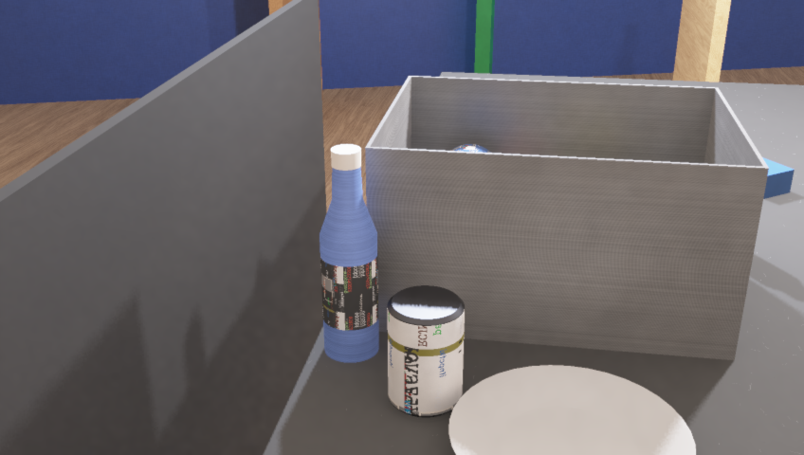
measured distance the bottle at column 349, row 264 to point column 579, row 255: 24 cm
measured distance point column 317, row 319 to the can at column 425, row 350: 148 cm
measured distance point column 198, row 235 to point column 413, row 308: 68 cm
measured distance point column 608, row 291 to point column 712, row 286: 11 cm
the can at column 425, row 350 camera distance: 82 cm
